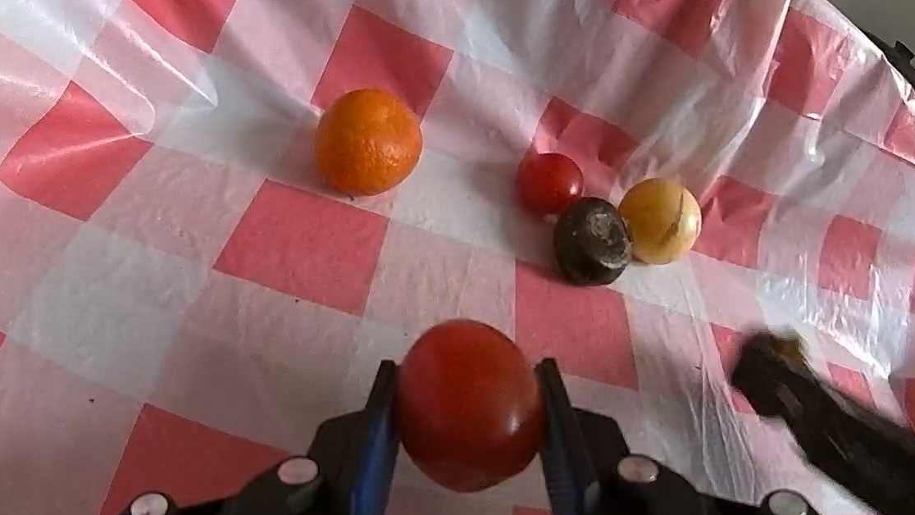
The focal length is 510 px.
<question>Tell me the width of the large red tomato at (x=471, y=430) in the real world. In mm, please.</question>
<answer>Looks like 32 mm.</answer>
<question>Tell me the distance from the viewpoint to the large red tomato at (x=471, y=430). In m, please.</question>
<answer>The camera is 0.10 m from the large red tomato at (x=471, y=430).</answer>
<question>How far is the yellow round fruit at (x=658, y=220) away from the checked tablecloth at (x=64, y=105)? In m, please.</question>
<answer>0.27 m or so.</answer>
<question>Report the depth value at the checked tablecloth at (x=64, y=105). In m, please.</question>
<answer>About 0.15 m from the camera.</answer>
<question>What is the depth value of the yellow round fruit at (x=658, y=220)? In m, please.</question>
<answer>That's 0.23 m.</answer>
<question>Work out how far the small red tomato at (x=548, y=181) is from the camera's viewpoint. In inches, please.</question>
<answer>That's 9 in.</answer>
